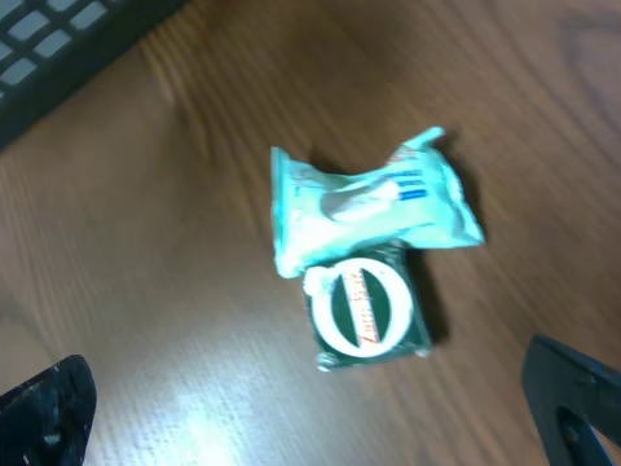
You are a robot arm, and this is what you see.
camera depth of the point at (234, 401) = 27 cm
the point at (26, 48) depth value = 32 cm
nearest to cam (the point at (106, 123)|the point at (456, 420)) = the point at (456, 420)
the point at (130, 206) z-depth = 33 cm
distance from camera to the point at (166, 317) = 30 cm
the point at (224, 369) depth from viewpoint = 28 cm
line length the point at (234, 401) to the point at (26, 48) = 31 cm
